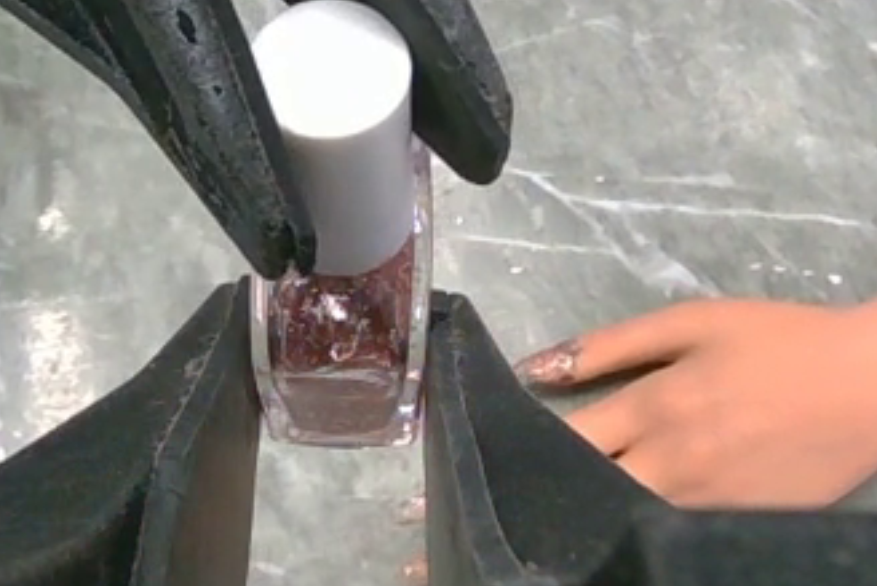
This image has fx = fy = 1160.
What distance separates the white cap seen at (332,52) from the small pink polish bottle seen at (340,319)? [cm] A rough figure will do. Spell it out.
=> Three centimetres.
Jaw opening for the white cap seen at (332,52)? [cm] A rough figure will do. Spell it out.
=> One centimetre.
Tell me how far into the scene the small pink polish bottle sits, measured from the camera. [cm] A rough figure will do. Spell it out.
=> Thirteen centimetres.
